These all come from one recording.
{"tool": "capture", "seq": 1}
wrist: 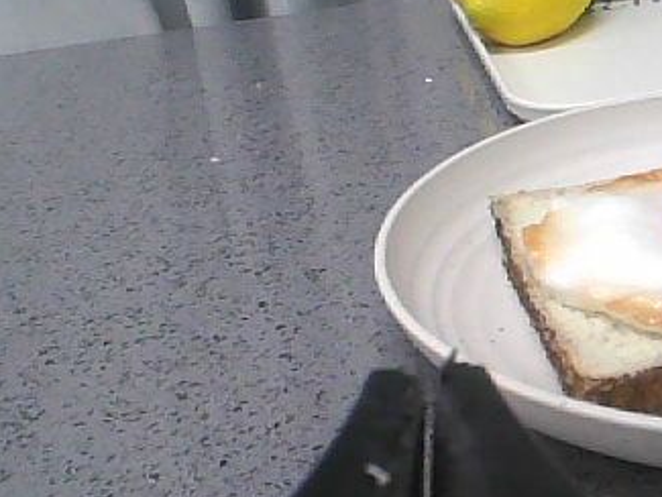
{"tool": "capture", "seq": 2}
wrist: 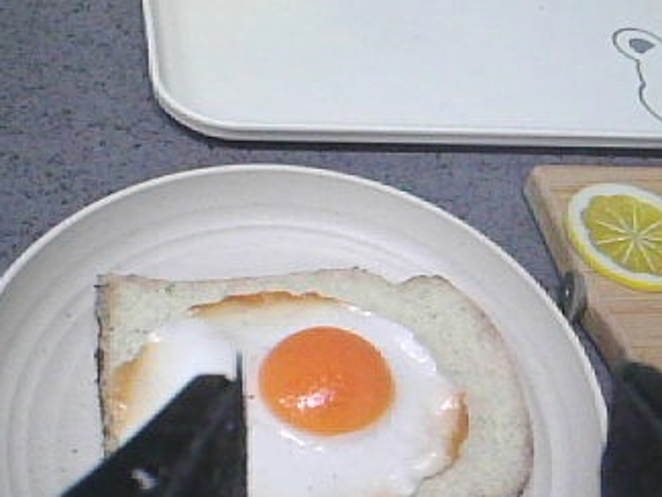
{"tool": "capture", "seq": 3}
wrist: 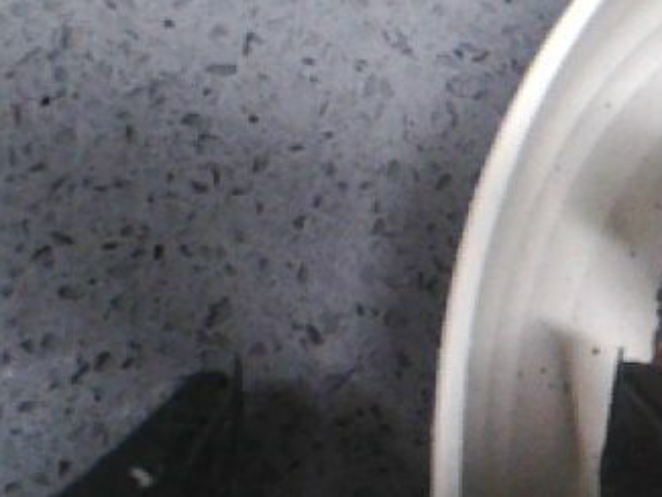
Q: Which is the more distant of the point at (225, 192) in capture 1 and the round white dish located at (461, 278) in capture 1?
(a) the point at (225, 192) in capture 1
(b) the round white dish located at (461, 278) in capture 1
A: (a) the point at (225, 192) in capture 1
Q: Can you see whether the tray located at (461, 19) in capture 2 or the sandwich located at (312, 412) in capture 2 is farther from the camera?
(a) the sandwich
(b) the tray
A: (b) the tray
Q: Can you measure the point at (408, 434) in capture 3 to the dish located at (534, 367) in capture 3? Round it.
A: 2 cm
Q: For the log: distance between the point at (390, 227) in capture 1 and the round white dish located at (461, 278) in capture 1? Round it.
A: 3 cm
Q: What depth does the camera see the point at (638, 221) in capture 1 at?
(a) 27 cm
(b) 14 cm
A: (a) 27 cm
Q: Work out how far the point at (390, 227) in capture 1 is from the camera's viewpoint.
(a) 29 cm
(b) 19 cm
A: (a) 29 cm
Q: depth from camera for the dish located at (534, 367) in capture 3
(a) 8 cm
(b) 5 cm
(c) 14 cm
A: (c) 14 cm
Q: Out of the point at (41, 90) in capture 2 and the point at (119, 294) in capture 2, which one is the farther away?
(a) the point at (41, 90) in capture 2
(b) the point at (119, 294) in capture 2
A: (a) the point at (41, 90) in capture 2
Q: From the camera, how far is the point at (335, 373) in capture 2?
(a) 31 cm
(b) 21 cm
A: (a) 31 cm
